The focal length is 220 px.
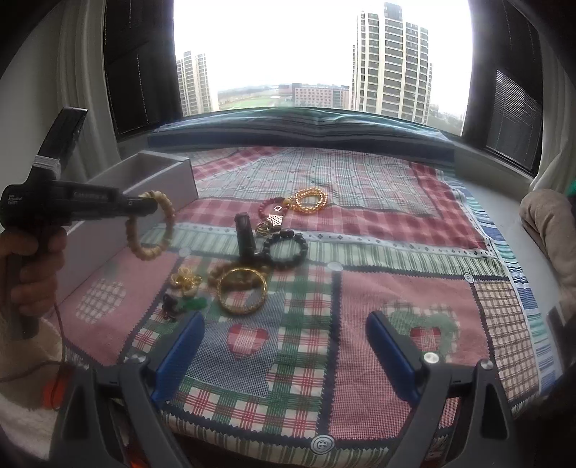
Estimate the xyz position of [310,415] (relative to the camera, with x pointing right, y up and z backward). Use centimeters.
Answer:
(2.5, -16.5, -17.2)

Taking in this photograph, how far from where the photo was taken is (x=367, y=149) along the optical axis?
2.121ft

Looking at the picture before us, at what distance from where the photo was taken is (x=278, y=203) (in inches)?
17.65

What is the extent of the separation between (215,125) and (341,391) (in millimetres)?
828

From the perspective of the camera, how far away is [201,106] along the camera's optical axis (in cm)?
77.5

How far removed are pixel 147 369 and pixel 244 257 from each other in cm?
24.6

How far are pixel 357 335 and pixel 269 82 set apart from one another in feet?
2.912

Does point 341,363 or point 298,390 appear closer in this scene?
point 298,390

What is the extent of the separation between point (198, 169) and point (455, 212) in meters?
0.727

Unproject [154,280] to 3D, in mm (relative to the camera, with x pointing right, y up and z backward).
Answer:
(-205, -51, -305)

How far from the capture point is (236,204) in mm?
450

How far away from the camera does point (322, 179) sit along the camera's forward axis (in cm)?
51.5

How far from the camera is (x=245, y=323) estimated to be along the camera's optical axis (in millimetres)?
254

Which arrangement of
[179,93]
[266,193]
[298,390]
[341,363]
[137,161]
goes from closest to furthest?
[298,390] < [341,363] < [266,193] < [137,161] < [179,93]

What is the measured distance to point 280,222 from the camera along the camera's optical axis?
0.387m

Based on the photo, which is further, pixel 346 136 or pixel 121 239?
pixel 346 136

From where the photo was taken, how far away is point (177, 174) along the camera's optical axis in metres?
0.409

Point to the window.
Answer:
[324, 54]
